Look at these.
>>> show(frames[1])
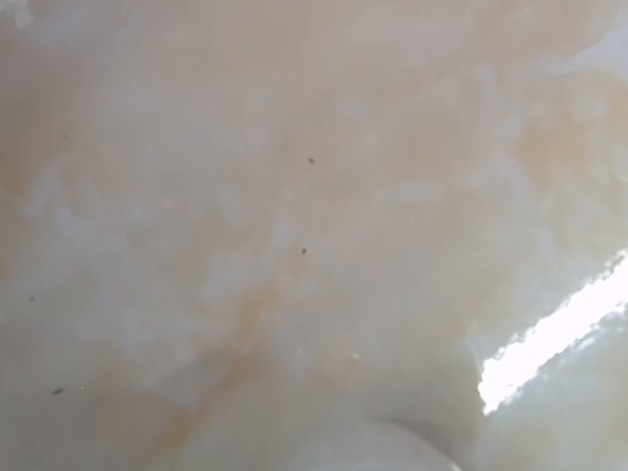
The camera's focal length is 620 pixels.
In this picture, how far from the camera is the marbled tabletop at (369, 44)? approximately 11.7 cm
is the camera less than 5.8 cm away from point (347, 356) no
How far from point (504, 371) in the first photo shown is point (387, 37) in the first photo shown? approximately 6.5 cm
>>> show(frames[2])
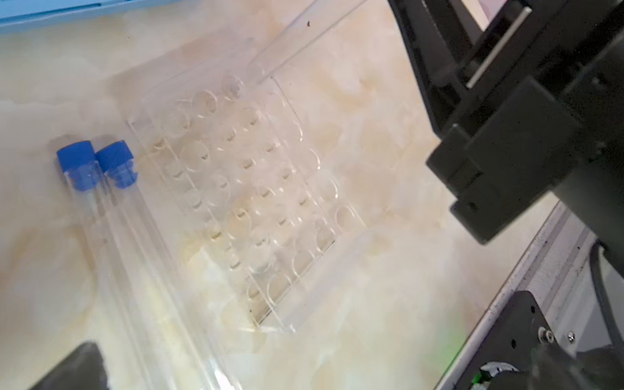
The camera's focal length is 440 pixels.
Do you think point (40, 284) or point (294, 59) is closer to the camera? point (40, 284)
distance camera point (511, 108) approximately 10.7 cm
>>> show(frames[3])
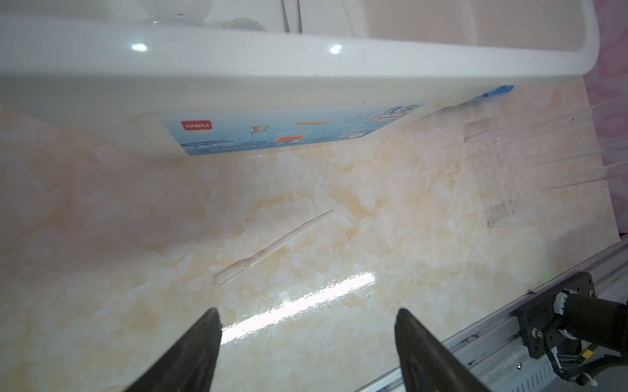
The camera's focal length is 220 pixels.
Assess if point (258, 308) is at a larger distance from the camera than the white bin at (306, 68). yes
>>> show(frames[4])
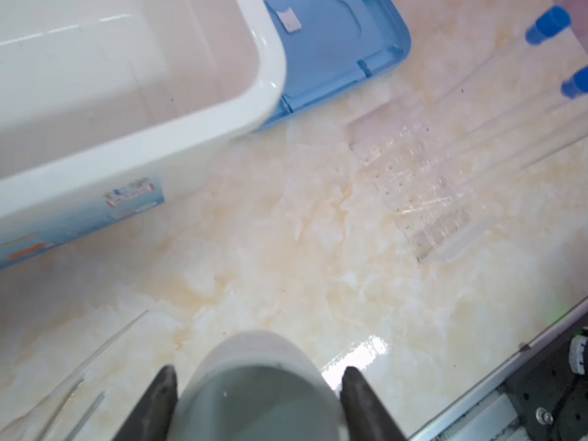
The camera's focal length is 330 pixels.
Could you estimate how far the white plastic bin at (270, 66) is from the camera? approximately 14.9 cm
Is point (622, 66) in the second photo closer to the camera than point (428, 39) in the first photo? yes
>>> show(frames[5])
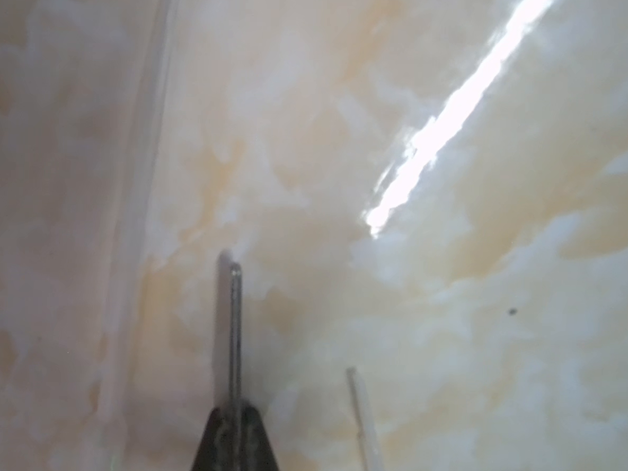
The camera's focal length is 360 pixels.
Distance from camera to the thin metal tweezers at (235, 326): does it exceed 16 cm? no
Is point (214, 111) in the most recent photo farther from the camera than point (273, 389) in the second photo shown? no
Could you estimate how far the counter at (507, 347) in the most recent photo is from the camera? approximately 9.7 cm
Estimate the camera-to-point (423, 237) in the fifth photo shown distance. approximately 8.4 cm
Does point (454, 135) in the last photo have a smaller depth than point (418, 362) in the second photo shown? yes
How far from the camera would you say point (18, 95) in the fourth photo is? approximately 26.3 cm
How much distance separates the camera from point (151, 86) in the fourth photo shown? approximately 30.1 cm
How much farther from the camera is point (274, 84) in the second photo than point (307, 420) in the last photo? 19.3 cm
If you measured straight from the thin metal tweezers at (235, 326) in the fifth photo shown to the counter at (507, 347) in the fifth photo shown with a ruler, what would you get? approximately 6.4 cm
